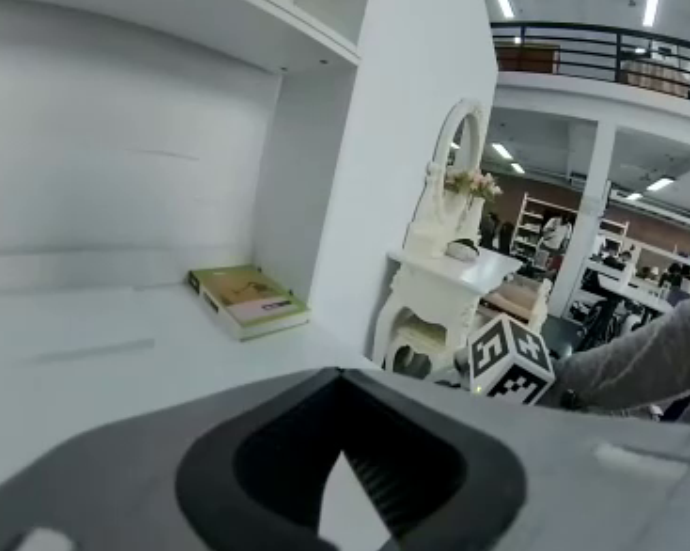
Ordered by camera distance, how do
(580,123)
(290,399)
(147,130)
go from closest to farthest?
(290,399) → (147,130) → (580,123)

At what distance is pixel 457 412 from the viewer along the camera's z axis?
3.14 inches

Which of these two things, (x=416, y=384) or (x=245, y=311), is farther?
(x=245, y=311)

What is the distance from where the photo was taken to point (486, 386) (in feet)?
0.851

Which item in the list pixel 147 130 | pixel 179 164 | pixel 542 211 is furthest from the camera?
pixel 542 211

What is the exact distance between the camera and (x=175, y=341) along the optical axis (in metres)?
0.419

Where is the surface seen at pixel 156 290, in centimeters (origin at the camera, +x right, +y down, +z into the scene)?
(-38.8, 4.1, 52.6)

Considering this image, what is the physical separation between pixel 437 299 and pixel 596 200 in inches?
125.93

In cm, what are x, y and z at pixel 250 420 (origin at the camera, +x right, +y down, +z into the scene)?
(-2.5, 4.1, 7.4)

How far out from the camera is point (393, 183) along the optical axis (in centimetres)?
107.6

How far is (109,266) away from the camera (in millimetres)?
456

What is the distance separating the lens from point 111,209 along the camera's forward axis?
43.3 centimetres

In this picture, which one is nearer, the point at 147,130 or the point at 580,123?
the point at 147,130

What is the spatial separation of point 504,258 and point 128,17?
6.504 ft

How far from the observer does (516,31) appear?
105.47 inches

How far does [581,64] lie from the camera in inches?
90.52

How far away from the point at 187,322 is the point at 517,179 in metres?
6.338

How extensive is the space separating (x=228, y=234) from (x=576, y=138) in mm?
4859

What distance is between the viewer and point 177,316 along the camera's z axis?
1.556 ft

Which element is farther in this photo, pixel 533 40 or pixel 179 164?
pixel 533 40

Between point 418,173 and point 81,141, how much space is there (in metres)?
1.199

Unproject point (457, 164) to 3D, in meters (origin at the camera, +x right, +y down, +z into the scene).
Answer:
(0.712, -0.677, 1.610)

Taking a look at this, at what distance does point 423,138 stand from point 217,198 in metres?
0.940
